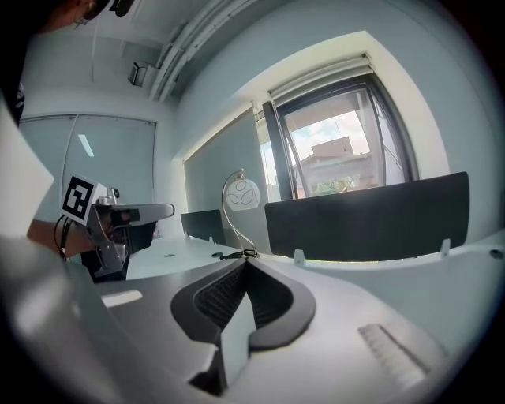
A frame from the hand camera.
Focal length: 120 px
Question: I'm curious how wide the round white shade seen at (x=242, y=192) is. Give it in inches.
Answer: 4.9 inches

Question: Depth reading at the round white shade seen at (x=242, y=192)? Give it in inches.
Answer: 15.9 inches

